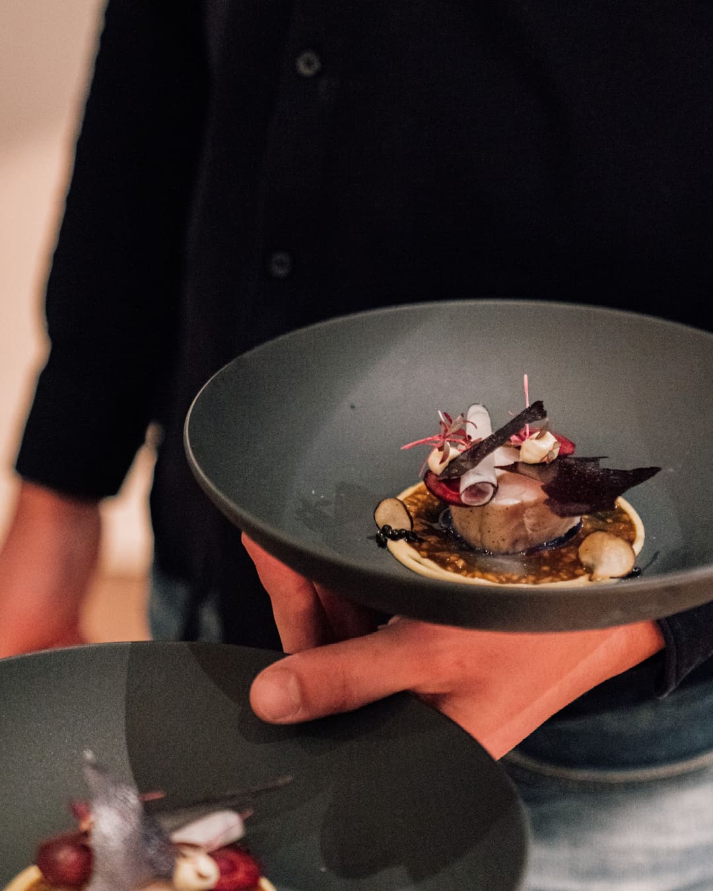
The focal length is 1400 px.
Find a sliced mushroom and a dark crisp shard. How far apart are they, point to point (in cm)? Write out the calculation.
Sliced mushroom: pixel (606, 556), depth ≈ 49.1 cm
Dark crisp shard: pixel (583, 484), depth ≈ 50.0 cm
Gap across the image ≈ 2.6 cm
Depth gap = 50.0 - 49.1 = 0.9 cm
Straight-line distance = √(gap across the image² + depth gap²) = √(2.6² + 0.9²) = 2.8 cm
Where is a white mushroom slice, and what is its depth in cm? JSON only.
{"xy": [484, 470], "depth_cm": 51.6}
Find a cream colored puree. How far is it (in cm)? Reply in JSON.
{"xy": [504, 567], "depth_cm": 50.4}
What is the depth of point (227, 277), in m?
0.656
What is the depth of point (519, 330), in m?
0.546
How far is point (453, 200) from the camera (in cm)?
59.5
